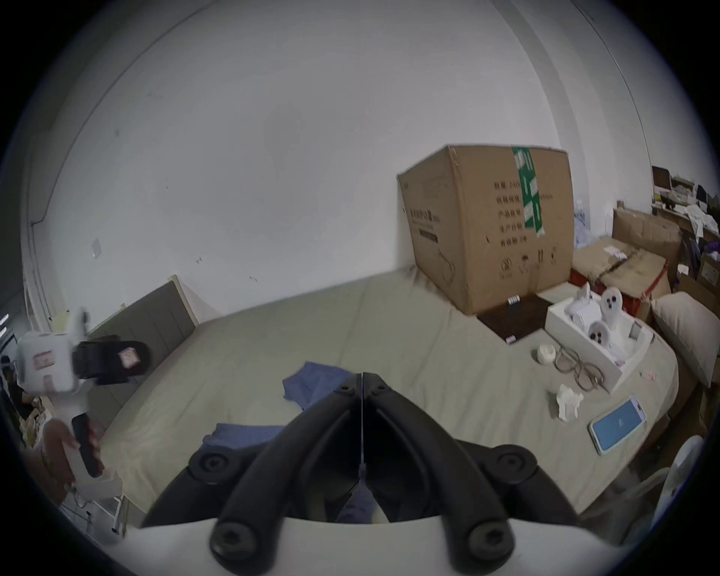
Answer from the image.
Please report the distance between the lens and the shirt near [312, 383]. ~0.502 m
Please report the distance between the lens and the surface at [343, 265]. ~1.166 m
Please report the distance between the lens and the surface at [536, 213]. ~0.491 m
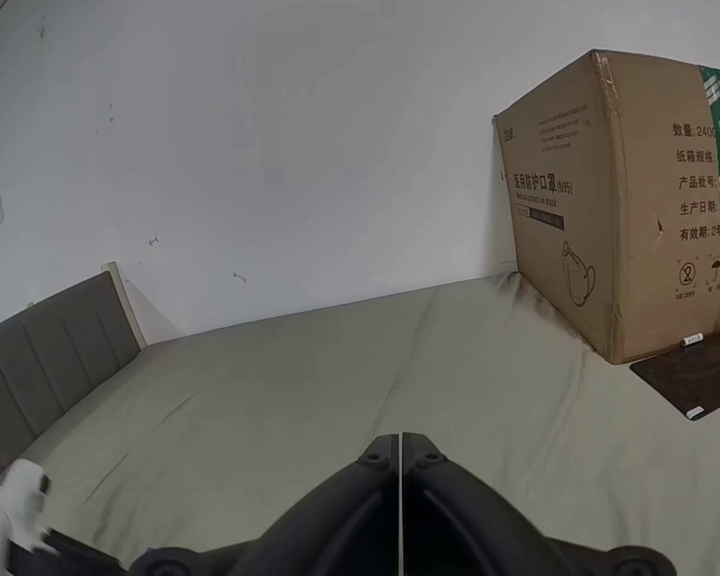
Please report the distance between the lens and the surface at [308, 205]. ~1.047 m
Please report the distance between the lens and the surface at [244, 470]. ~0.442 m
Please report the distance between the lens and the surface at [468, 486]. ~0.071 m
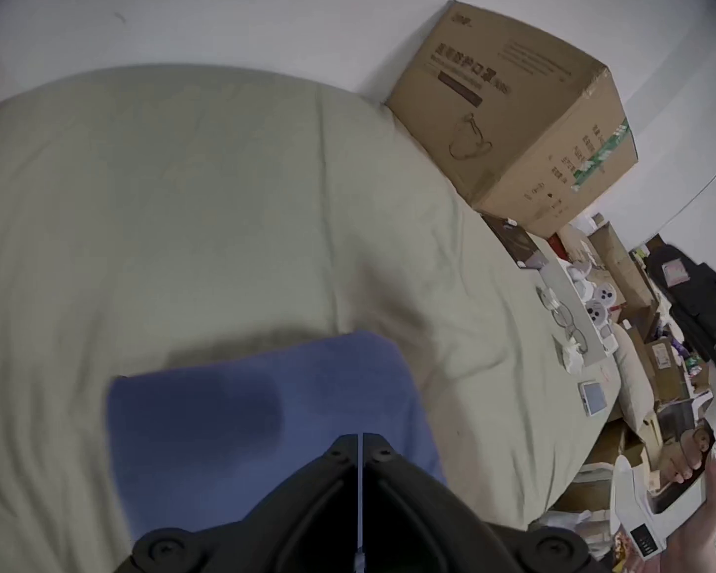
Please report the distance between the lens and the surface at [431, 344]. ~0.301 m
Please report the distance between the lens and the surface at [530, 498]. ~0.234 m
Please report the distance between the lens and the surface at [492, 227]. ~0.620 m
